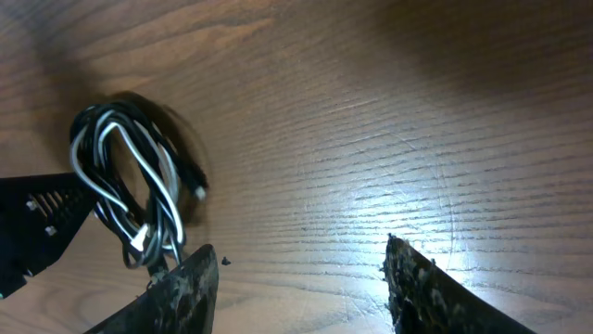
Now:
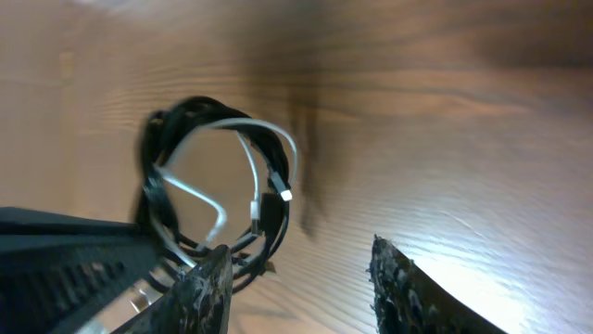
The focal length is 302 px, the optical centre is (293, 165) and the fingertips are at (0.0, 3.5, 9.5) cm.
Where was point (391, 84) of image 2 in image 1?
[164, 32]
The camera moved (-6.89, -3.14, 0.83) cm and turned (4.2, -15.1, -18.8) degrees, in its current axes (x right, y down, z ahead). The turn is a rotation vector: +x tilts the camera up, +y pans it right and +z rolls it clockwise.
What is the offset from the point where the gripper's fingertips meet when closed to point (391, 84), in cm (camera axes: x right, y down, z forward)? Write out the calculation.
Same point in image 1: (164, 32)
Lens distortion: small
Corrected for the turn = (164, 32) rotated by (-4.2, 15.1, 18.8) degrees = (293, 45)
Disparity in x = 293 - 391 = -98 px
Pixels from centre = 293 - 293 = 0 px
Depth = (focal length * move right - pixels from centre * move ahead) / disparity = (302 * (-6.89) - 0 * 0.83) / (-98) = (-2080.78 - 0) / (-98) = -2080.78 / (-98) = 21.2 cm
Right of the camera = (x - centre x) * depth / focal length = (391 - 293) * 21.2 / 302 = 6.9 cm
Down from the camera = (y - centre y) * depth / focal length = (84 - 165) * 21.2 / 302 = -5.7 cm
Offset = (right, down, depth) - fingertips = (6.9, -5.7, 21.2) - (0.0, 3.5, 9.5) = (6.9, -9.2, 11.7) cm
Between the fingers? no
